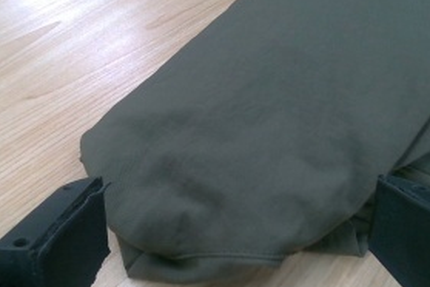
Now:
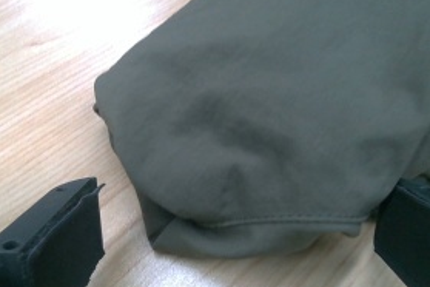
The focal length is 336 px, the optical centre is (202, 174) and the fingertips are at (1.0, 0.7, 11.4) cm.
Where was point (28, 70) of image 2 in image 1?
[25, 121]
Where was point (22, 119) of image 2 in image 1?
[20, 166]
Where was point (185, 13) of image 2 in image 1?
[154, 80]
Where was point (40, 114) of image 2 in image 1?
[35, 162]
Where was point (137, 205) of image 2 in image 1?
[116, 240]
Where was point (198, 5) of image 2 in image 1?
[164, 74]
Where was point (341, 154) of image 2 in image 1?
[260, 206]
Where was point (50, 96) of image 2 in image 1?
[43, 145]
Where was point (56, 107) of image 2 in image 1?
[48, 155]
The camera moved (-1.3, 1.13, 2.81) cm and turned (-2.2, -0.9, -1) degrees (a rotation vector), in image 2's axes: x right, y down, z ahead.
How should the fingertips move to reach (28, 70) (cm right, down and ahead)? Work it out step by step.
In image 1: (25, 121)
Lens distortion: small
Without the rotation = (25, 121) rotated by (2.2, 0.9, 1) degrees = (32, 105)
Parallax in y = 105 - 70 = 35 px
Pixels from centre = 105 - 174 = -69 px
Depth = (focal length · move down - pixels from centre · move ahead) / parallax = (336 · 1.13 - (-69) · 2.81) / 35 = (379.68 - (-193.89)) / 35 = 573.57 / 35 = 16.4 cm
Right of the camera = (x - centre x) · depth / focal length = (28 - 202) · 16.4 / 336 = -8.5 cm
Down from the camera = (y - centre y) · depth / focal length = (70 - 174) · 16.4 / 336 = -5.1 cm
Offset = (right, down, depth) - fingertips = (-8.5, -5.1, 16.4) - (1.0, 0.7, 11.4) = (-9.5, -5.8, 5.0) cm
Would closing now pinch that exact spot? no
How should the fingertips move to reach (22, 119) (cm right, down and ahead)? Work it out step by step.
In image 1: (20, 166)
Lens distortion: small
Without the rotation = (20, 166) rotated by (2.2, 0.9, 1) degrees = (27, 150)
Parallax in y = 150 - 119 = 31 px
Pixels from centre = 150 - 174 = -24 px
Depth = (focal length · move down - pixels from centre · move ahead) / parallax = (336 · 1.13 - (-24) · 2.81) / 31 = (379.68 - (-67.44)) / 31 = 447.12 / 31 = 14.4 cm
Right of the camera = (x - centre x) · depth / focal length = (22 - 202) · 14.4 / 336 = -7.7 cm
Down from the camera = (y - centre y) · depth / focal length = (119 - 174) · 14.4 / 336 = -2.4 cm
Offset = (right, down, depth) - fingertips = (-7.7, -2.4, 14.4) - (1.0, 0.7, 11.4) = (-8.7, -3.1, 3.0) cm
Would closing now pinch that exact spot? no
